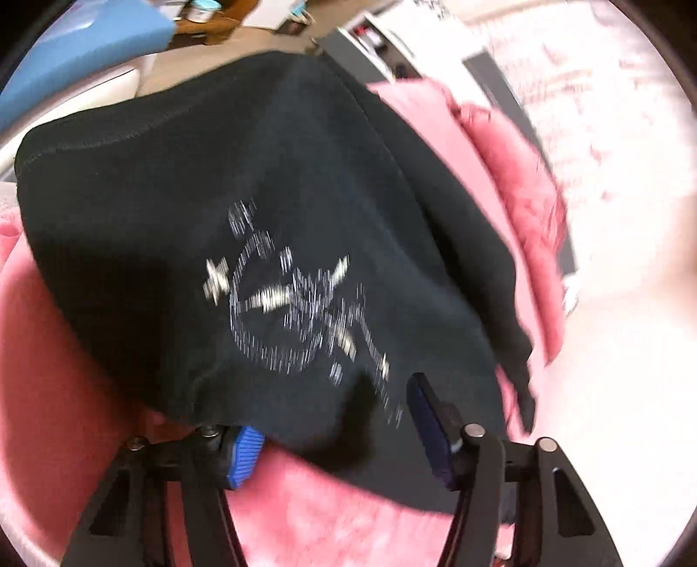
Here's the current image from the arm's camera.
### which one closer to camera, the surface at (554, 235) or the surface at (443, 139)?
The surface at (443, 139).

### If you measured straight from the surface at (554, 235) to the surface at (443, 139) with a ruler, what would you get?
I'd say 1424 mm.

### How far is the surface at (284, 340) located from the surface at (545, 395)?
About 1453 mm, straight-line.

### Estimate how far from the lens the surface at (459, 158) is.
Maybe 530 mm.

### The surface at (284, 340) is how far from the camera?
I'd estimate 124 mm.

